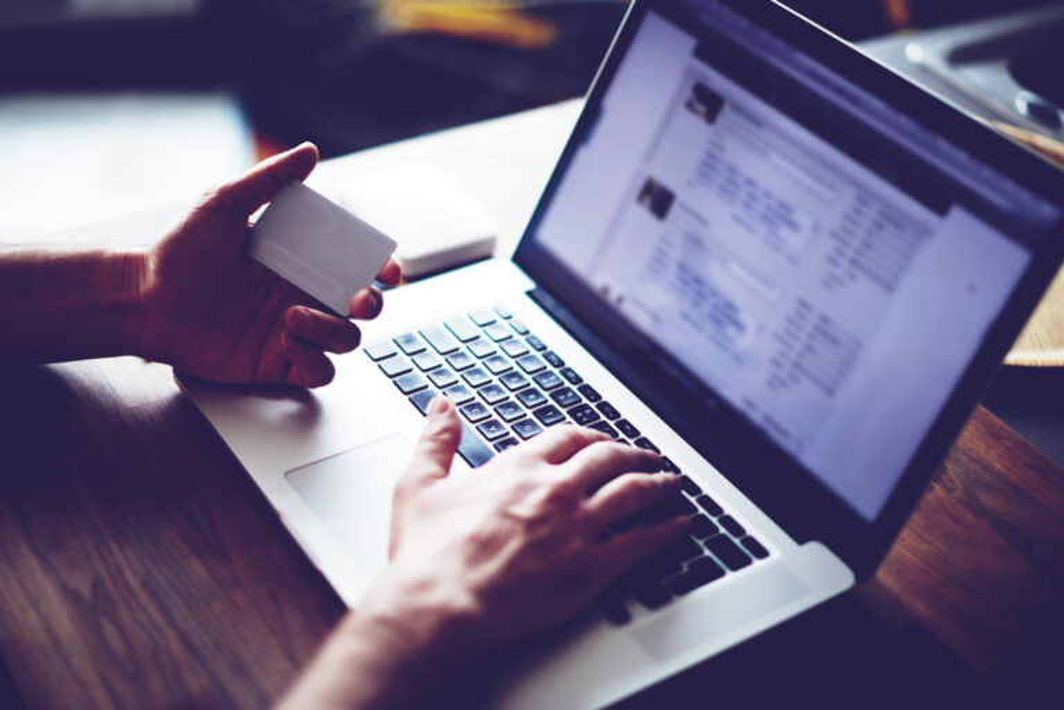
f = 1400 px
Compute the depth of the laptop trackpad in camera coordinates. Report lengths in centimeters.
approx. 74.2 centimetres
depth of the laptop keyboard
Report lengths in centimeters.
approx. 80.2 centimetres
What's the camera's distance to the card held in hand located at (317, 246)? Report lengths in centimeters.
approx. 78.8 centimetres
